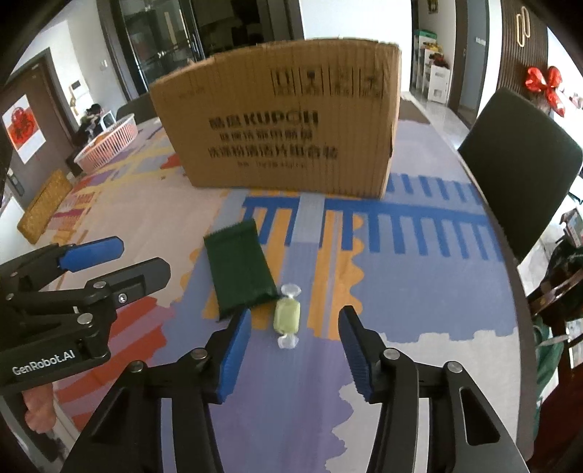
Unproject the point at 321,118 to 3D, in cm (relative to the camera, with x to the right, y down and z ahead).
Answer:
(2.1, -10.2, 15.1)

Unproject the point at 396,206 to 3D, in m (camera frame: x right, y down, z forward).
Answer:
(0.101, -0.045, 0.206)

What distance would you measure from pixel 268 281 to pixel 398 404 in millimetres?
129

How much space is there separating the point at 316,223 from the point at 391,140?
100 mm

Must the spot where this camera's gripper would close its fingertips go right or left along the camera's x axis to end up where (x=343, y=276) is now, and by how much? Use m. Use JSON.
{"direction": "right", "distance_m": 0.037}

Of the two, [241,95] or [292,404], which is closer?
[292,404]

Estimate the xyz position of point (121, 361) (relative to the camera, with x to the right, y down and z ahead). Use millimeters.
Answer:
(-162, 103, 144)

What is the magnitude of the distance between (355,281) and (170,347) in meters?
0.16

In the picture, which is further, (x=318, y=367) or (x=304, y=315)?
(x=304, y=315)

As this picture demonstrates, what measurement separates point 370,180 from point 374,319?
123 mm

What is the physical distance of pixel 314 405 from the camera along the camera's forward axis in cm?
12.0

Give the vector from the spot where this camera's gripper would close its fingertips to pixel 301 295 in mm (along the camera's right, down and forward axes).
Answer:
(4, -3, 38)

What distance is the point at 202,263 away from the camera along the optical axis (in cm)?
19.6

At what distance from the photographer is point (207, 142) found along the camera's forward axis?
195 millimetres

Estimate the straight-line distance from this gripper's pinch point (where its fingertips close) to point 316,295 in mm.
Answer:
40

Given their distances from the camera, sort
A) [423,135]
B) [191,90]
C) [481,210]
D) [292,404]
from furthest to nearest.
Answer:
[423,135] → [481,210] → [191,90] → [292,404]

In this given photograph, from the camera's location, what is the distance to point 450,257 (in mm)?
166

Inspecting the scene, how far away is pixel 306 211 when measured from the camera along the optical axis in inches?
8.49

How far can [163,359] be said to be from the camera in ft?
0.48

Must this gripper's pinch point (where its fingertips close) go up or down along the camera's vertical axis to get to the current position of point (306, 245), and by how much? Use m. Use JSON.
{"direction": "up", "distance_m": 0.041}

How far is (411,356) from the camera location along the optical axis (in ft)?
0.42

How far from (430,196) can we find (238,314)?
22.3 centimetres

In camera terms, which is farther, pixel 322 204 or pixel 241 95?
pixel 322 204

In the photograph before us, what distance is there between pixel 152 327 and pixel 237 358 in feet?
0.42

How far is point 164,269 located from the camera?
0.11 m

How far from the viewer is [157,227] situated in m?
0.23

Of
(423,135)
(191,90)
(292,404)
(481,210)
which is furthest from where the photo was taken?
(423,135)
